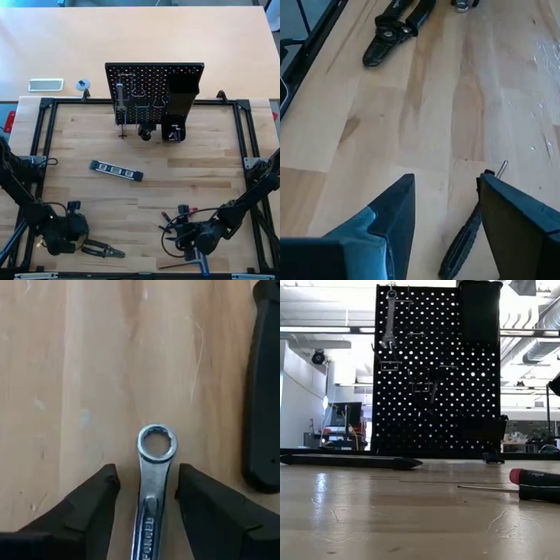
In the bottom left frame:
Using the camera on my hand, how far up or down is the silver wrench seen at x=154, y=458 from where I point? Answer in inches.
up 0.6 inches
